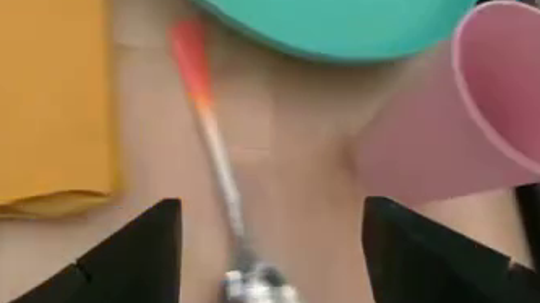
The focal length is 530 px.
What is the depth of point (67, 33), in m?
0.265
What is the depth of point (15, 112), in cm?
24.1
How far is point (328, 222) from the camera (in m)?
0.282
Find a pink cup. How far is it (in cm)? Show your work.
Position in the image: (453, 151)
Edge pixels: (465, 16), (494, 187)
Span in the image = √((494 − 465)² + (187 − 16)²) = 173 px
Physical span ≈ 7.3 cm
Depth = focal length × physical span ÷ span in the image = 530 × 7.3 ÷ 173 = 22.4 cm
